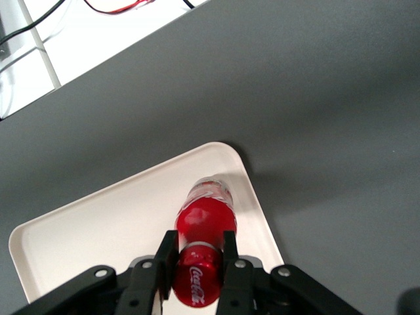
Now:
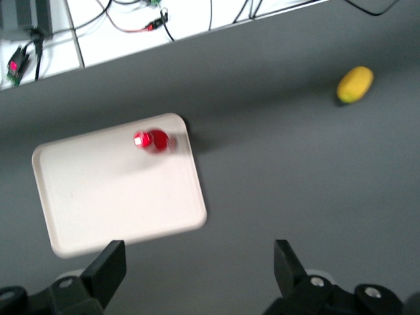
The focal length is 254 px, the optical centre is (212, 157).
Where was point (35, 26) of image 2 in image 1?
out of view
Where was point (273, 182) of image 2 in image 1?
out of view
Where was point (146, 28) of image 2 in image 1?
[142, 0]
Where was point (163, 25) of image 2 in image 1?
out of view
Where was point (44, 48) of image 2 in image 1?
[2, 72]
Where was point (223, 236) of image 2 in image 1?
out of view
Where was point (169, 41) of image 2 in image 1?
[187, 10]
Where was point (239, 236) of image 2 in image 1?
out of view
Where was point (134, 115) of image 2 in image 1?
[149, 153]
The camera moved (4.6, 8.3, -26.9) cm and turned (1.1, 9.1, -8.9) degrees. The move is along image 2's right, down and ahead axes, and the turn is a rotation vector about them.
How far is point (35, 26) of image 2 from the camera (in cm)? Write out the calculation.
In image 1: out of view, so can't triangulate
Depth by eye ≈ 56.3 cm
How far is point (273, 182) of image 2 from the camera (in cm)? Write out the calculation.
In image 1: out of view, so can't triangulate
Depth by eye ≈ 58.1 cm
